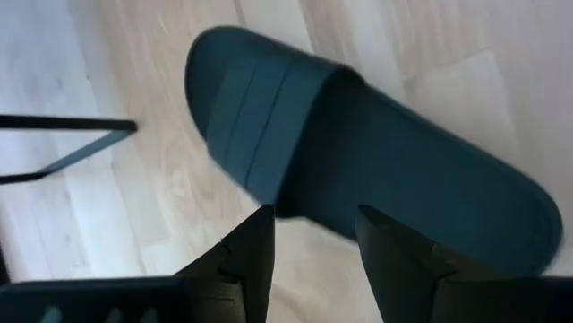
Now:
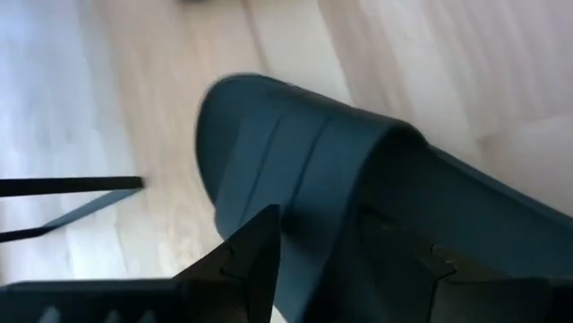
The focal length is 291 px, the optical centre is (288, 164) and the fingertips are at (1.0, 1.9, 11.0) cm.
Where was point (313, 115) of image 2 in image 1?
[280, 58]
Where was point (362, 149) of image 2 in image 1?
[313, 89]
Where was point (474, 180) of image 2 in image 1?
[409, 118]
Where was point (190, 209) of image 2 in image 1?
[182, 149]
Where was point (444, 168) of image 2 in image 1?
[382, 106]
